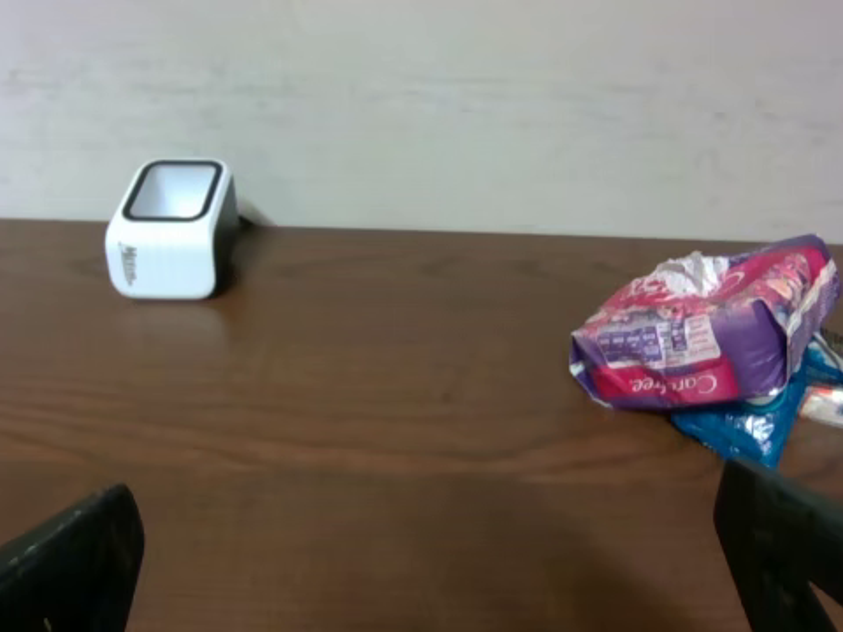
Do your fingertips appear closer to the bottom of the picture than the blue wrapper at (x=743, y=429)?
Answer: Yes.
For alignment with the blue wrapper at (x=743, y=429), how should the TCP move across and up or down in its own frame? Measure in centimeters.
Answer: Right 19.0 centimetres, down 12.5 centimetres.
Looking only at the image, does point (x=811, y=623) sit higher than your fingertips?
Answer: No.
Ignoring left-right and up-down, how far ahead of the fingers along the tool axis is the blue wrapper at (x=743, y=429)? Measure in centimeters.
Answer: 19.9 centimetres.
